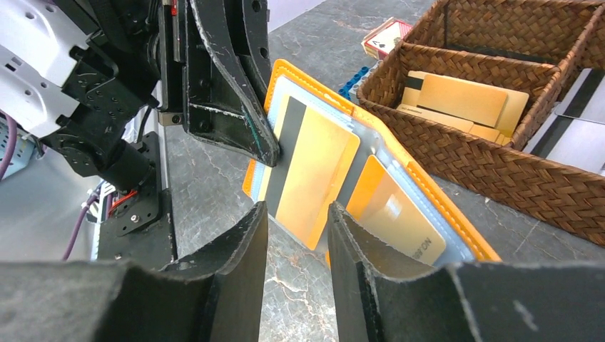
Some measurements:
The gripper lines up with the wicker basket near 485,164 by moving to the right.
toward the striped card near 314,172, the camera-relative depth direction for the wicker basket near 485,164: closer
The side of the image the striped card near 314,172 must move toward to reach the wicker basket near 485,164 is the right.
